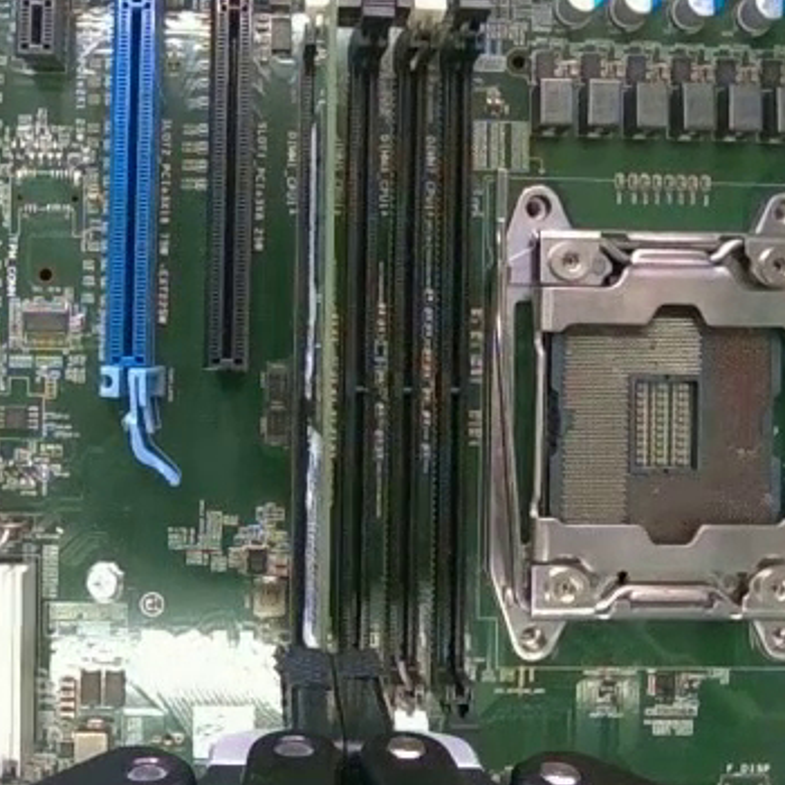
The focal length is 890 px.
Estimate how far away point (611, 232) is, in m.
0.19
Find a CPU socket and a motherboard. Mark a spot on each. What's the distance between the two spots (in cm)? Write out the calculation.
CPU socket: at (671, 474), depth ≈ 19.1 cm
Motherboard: at (171, 247), depth ≈ 19.1 cm
Difference in the image plane ≈ 11.9 cm
Depth difference = 19.1 − 19.1 = 0.0 cm
Straight-line distance = √(difference in the image plane² + depth difference²) = √(11.9² + 0.0²) = 11.9 cm
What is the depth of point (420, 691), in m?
0.18
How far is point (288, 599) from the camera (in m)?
0.19
